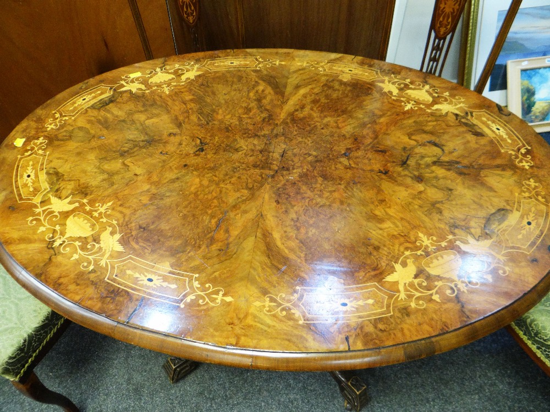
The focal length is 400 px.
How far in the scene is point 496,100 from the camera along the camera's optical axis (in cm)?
246

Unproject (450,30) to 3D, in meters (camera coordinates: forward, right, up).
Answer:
(1.52, 0.66, 0.66)

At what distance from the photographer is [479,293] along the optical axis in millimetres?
808

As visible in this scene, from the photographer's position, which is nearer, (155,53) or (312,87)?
(312,87)

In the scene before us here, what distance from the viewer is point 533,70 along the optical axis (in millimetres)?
2377

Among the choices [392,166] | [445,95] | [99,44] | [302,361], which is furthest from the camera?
[99,44]

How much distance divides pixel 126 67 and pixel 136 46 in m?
0.83

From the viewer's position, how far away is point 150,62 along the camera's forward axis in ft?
4.98

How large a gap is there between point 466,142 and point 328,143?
1.31 feet

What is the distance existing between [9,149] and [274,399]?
3.79ft

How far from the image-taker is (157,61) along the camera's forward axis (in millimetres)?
1528

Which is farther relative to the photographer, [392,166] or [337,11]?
[337,11]

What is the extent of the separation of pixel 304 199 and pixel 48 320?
788 millimetres

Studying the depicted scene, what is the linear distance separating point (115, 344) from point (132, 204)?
32.0 inches

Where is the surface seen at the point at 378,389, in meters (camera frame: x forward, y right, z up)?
(1.42, 0.37, -0.65)

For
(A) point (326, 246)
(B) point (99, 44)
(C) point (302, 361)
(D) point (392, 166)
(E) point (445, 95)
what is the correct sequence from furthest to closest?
(B) point (99, 44) → (E) point (445, 95) → (D) point (392, 166) → (A) point (326, 246) → (C) point (302, 361)

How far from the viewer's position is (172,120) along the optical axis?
128 centimetres

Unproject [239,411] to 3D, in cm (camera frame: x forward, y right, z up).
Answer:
(137, -12, -70)

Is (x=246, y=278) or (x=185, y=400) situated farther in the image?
(x=185, y=400)

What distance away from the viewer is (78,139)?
3.89ft

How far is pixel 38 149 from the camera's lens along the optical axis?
1142 mm

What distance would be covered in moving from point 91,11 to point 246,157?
1393mm

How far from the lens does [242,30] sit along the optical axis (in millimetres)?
2029
